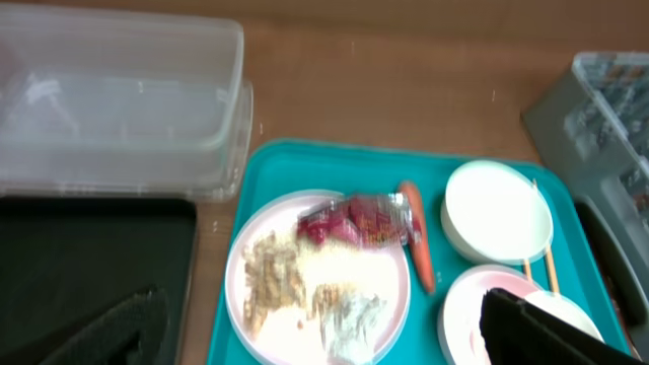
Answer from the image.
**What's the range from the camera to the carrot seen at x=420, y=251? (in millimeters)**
357 mm

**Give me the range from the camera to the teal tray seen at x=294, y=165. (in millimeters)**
418 mm

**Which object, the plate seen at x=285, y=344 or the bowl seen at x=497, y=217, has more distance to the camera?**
the bowl

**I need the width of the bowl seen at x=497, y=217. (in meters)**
0.12 m

